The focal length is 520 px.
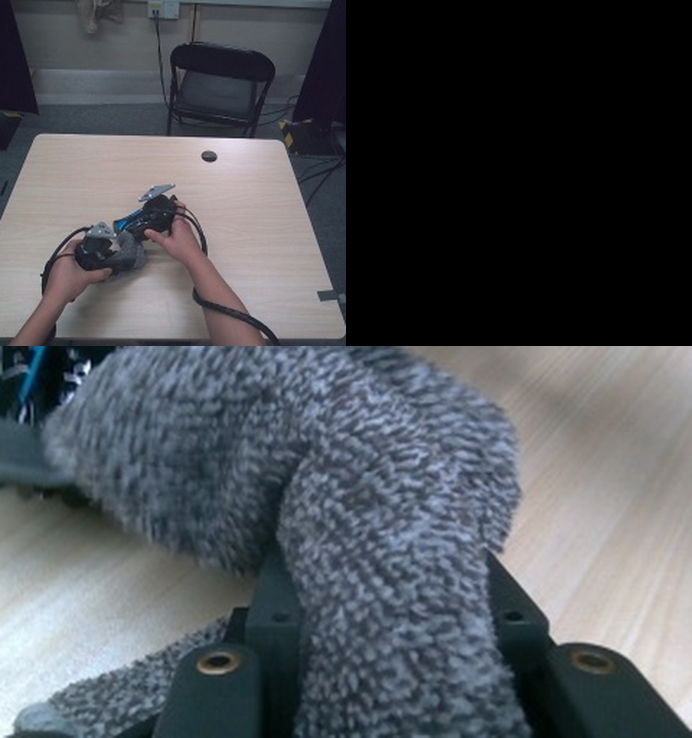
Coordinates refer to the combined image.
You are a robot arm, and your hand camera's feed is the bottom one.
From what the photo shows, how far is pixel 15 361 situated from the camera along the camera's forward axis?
11.0 cm

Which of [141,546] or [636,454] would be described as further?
[636,454]

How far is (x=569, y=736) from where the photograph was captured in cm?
6.1

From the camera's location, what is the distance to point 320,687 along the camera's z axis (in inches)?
2.69

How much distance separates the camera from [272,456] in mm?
81

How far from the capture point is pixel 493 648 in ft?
0.226

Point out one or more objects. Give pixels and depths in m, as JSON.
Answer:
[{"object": "grey terry cloth", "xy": [343, 477], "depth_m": 0.077}]

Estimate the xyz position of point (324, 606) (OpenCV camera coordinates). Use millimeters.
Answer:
(-3, 9, 72)

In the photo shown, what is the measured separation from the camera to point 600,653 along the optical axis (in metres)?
0.072

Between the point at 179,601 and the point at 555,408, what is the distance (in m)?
0.151

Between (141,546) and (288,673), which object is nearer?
(288,673)

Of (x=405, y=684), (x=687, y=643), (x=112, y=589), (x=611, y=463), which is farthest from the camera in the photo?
(x=611, y=463)

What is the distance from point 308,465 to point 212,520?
0.069 feet

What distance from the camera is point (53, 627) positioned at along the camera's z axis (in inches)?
4.61

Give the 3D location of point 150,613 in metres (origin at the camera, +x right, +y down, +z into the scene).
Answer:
(-0.048, 0.018, 0.125)

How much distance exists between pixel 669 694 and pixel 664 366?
14.4 centimetres

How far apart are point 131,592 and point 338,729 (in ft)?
0.267

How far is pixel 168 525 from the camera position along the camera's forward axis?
8.9 cm
